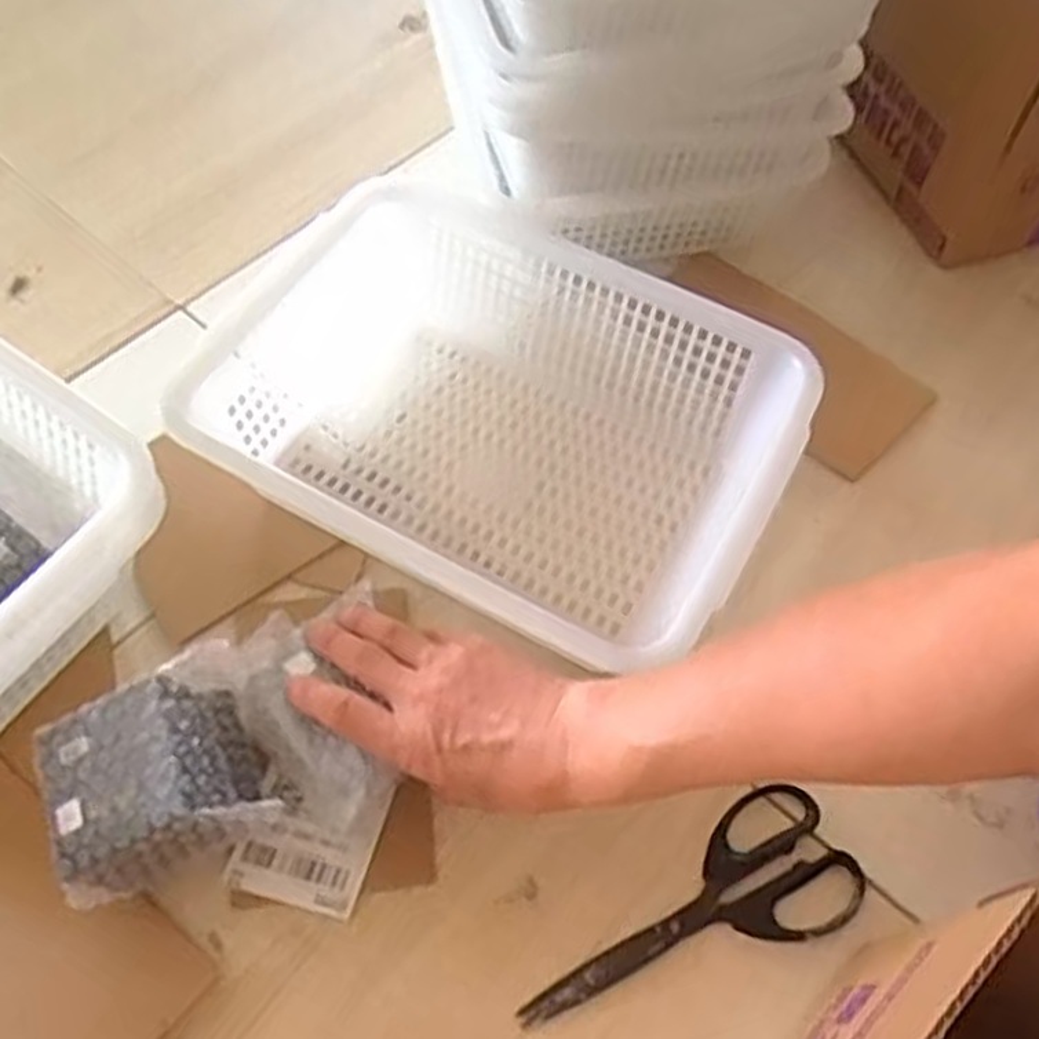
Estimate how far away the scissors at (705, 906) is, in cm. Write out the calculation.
Edge pixels: (524, 1028), (779, 785)
Actual size across the line of sight ≈ 19.1 cm
Size in pixels = √((779 - 524)² + (1028 - 785)²) = 352 px
Focal length ≈ 1030 px
Depth = focal length × actual size / size in pixels = 1030 × 19.1 / 352 = 55.9 cm
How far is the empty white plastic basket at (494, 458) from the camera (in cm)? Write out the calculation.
Edge pixels: (259, 278), (757, 538)
Actual size across the line of sight ≈ 36.7 cm
Size in pixels = √((757 - 259)² + (538 - 278)²) = 562 px
Depth = focal length × actual size / size in pixels = 1030 × 36.7 / 562 = 67.3 cm
